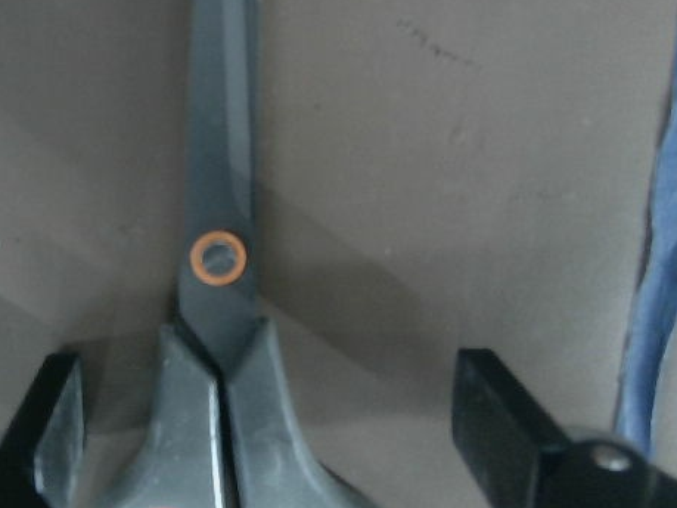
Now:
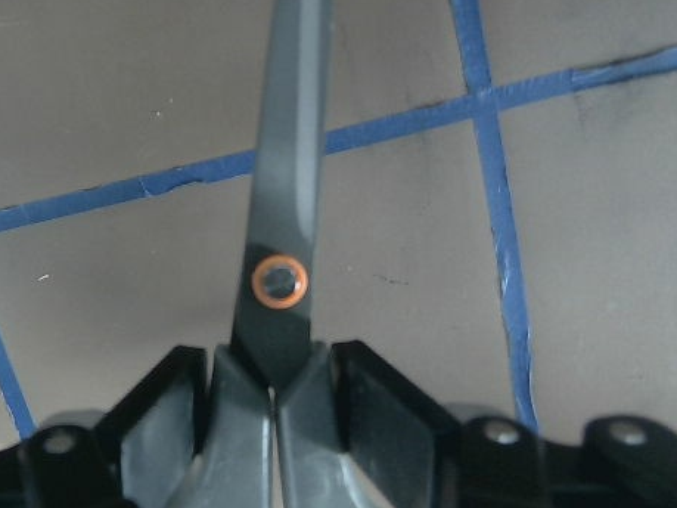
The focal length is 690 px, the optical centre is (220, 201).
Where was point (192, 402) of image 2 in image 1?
on the gripper
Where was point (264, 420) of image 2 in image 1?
moved
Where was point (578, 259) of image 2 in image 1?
out of view
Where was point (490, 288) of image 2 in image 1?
[642, 118]
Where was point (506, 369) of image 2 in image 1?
[621, 320]
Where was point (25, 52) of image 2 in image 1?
out of view
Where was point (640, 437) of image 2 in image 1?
on the gripper
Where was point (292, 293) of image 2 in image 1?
moved
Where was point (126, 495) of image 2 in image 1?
on the gripper
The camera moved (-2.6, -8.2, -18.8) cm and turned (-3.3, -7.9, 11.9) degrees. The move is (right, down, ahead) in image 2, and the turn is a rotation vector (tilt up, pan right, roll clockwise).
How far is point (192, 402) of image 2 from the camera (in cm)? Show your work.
Match in image 1: it moves with the camera, so can't triangulate
Depth by eye ≈ 13.7 cm
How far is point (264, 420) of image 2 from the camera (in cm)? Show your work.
Match in image 1: it moved, so can't triangulate
Depth by eye ≈ 14.3 cm
